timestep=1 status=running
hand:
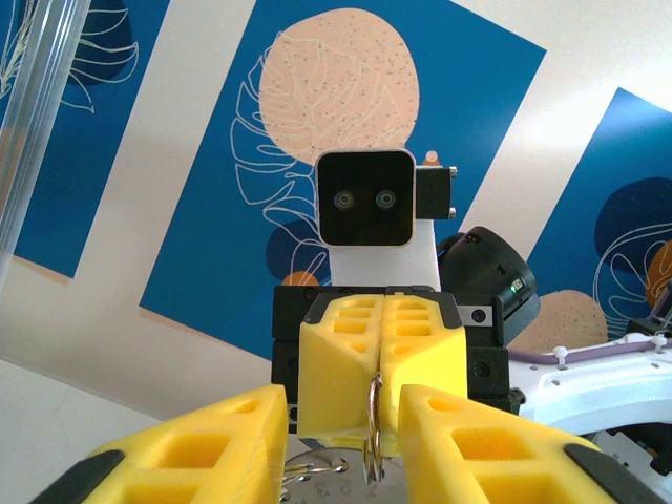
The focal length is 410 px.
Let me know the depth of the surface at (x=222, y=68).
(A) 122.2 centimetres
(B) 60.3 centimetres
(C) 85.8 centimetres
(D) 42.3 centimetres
B
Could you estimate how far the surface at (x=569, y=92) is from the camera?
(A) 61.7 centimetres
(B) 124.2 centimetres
A
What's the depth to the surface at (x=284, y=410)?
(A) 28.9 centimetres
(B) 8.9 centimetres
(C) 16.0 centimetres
B
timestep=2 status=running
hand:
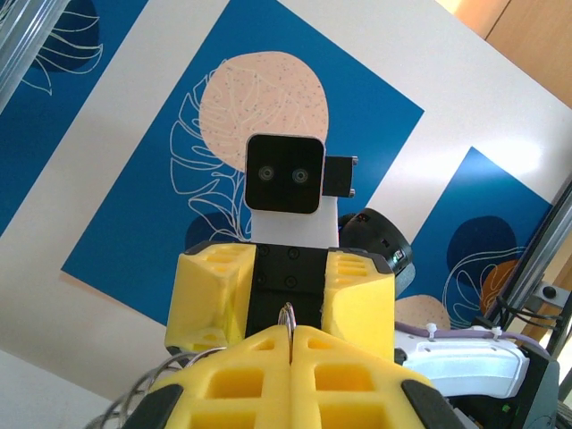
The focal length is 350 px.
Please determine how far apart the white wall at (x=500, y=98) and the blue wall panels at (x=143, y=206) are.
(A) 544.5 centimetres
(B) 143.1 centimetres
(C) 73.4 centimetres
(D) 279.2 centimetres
C
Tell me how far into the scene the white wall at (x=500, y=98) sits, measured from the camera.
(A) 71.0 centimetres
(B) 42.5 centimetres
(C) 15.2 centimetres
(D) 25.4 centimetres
A
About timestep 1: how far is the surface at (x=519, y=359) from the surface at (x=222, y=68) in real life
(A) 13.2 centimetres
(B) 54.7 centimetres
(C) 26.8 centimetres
B
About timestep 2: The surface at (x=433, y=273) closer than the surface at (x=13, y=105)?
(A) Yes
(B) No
B
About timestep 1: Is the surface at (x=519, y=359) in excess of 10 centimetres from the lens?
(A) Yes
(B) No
A
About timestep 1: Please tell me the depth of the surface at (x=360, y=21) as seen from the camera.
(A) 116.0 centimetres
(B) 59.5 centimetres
B
